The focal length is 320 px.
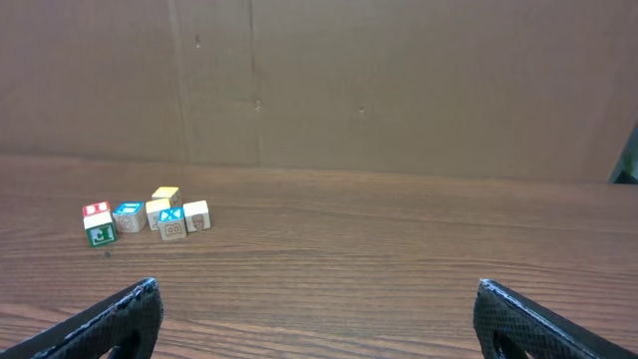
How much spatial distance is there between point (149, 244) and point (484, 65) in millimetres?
577

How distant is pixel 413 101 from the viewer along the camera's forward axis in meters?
0.568

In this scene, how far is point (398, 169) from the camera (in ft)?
2.041

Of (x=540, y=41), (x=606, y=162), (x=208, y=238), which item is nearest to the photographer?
(x=208, y=238)

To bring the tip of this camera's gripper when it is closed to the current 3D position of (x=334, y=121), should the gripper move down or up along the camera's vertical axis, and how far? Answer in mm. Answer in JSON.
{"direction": "up", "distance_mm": 140}

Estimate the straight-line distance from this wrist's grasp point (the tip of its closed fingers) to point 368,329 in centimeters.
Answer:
24.1

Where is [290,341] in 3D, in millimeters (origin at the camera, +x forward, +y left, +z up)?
(291, 23, -148)

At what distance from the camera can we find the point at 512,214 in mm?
491

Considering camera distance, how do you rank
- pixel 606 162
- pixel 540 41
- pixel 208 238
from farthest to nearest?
1. pixel 606 162
2. pixel 540 41
3. pixel 208 238

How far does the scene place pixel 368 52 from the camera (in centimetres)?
54.4

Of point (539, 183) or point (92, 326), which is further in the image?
point (539, 183)

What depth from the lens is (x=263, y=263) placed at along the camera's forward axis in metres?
0.386

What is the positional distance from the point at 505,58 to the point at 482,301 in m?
0.557

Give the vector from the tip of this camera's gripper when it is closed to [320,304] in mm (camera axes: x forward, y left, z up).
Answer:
(236, -5, -95)

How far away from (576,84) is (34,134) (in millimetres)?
1046

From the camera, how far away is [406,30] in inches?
20.57

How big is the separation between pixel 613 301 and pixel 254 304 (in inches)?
14.81

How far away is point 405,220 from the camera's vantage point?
1.550 feet

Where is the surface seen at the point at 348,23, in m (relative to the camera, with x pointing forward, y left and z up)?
(0.528, -0.053, 0.253)

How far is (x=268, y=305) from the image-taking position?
32.9cm

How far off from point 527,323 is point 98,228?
46.3cm

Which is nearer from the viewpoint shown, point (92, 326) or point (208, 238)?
point (92, 326)

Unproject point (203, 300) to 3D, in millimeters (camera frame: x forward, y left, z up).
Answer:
(334, 116, -127)

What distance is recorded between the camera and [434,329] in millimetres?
306

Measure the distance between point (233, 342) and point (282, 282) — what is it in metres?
0.084

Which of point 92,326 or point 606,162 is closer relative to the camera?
point 92,326

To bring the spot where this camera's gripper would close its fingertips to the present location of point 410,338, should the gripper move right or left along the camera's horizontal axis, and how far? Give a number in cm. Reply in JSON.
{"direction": "right", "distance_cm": 8.7}
